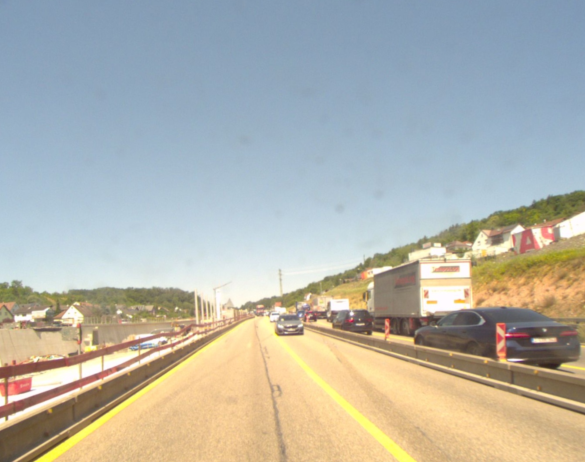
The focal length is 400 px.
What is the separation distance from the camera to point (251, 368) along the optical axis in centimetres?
1154

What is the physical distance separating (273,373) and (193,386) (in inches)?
96.9

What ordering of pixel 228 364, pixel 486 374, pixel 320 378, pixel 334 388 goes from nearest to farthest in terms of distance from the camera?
pixel 486 374 → pixel 334 388 → pixel 320 378 → pixel 228 364

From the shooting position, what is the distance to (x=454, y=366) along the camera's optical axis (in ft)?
28.6

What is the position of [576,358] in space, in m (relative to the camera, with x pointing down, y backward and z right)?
(2.46, -7.81, 5.38)

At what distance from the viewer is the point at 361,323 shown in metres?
22.5

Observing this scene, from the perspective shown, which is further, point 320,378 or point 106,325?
point 106,325

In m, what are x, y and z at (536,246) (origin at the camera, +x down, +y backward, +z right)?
(2.09, -47.10, 26.43)

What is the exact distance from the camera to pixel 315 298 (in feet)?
232

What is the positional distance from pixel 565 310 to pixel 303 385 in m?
19.8

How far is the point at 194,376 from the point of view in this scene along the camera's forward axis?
10.4m

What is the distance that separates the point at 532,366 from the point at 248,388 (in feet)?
18.2

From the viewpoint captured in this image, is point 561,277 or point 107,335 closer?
point 561,277

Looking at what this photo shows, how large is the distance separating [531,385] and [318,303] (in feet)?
187

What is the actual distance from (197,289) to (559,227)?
40999 millimetres

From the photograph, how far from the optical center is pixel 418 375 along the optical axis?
9.62m

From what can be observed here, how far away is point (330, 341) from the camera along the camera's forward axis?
20827mm

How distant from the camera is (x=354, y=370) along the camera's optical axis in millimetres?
10527

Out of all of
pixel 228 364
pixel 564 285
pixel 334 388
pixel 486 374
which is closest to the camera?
pixel 486 374

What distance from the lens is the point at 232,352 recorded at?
1637cm

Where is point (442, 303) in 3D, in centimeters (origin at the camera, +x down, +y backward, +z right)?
(351, -1938, 701)

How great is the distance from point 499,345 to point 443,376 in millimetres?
2112

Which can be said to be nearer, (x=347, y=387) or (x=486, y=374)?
(x=486, y=374)
